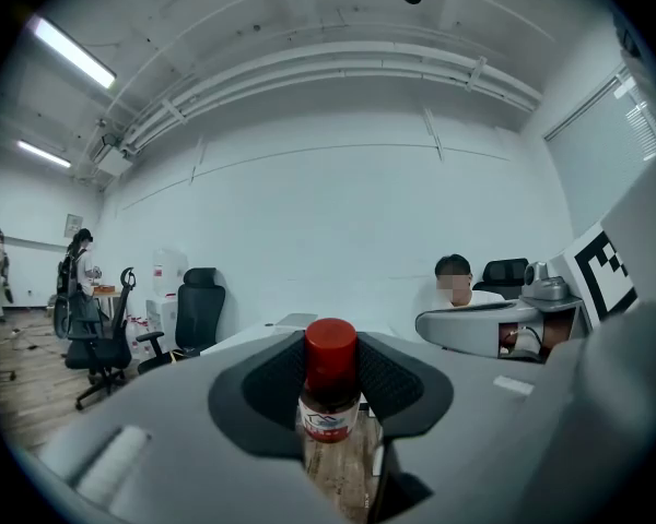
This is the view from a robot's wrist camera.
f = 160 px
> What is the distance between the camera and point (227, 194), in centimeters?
128.8 cm
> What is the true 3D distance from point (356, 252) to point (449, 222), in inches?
29.3 in
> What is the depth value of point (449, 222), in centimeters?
103.5 cm
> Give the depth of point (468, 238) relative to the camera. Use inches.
39.7 in
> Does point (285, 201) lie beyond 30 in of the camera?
yes
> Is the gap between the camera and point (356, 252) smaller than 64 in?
yes
